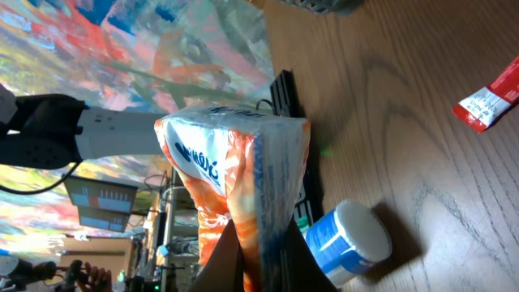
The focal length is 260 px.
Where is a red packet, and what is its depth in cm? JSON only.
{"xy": [480, 109], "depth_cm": 24.5}
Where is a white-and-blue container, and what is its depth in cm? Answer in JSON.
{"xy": [349, 240], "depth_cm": 27.6}
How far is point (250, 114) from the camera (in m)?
0.092
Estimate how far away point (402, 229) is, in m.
0.303
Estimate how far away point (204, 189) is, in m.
0.101
